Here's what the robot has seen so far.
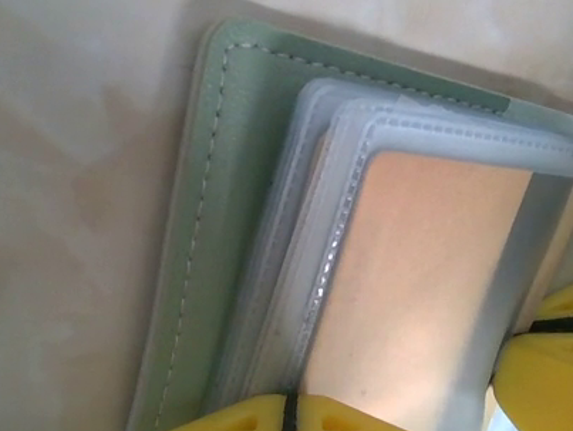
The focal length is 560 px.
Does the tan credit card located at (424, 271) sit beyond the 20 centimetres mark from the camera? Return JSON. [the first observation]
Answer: {"result": false}
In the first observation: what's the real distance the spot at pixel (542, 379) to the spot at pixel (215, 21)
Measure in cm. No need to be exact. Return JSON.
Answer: {"result_cm": 9}
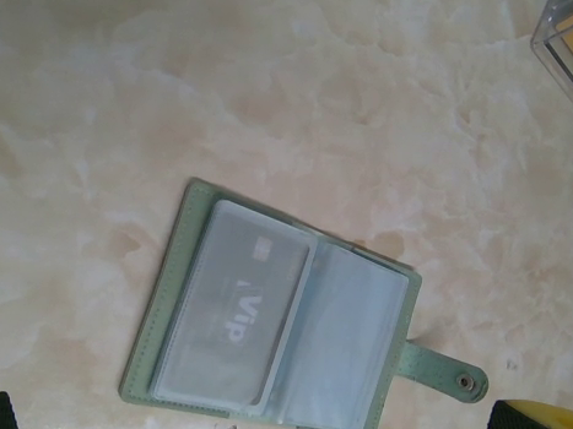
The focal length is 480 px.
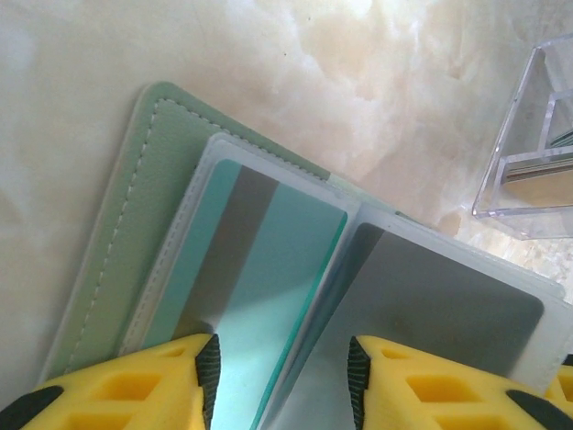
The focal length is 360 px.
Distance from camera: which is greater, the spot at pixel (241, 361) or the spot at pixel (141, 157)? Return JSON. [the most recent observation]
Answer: {"result": "spot at pixel (241, 361)"}
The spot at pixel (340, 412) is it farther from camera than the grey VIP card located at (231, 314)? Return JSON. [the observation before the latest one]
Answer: {"result": true}
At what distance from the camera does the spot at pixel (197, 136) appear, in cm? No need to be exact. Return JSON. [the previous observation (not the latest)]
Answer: {"result_cm": 22}
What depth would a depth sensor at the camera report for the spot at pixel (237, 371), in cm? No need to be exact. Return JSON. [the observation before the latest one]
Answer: {"result_cm": 23}
